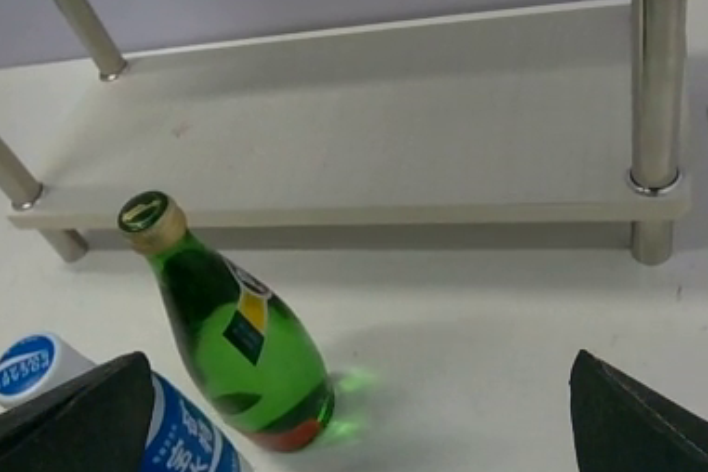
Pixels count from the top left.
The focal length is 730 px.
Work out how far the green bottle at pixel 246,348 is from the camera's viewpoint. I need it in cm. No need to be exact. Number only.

37

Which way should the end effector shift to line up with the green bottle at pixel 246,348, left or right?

left

